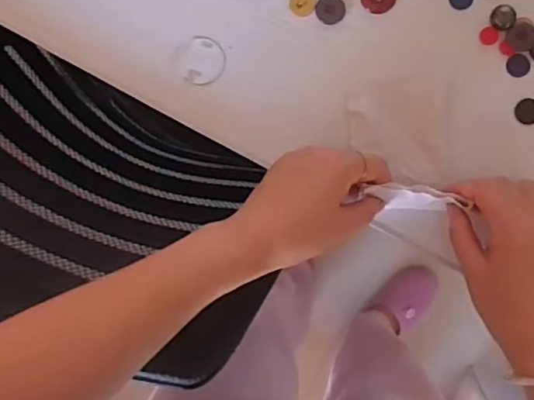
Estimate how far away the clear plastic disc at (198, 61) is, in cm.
48.2
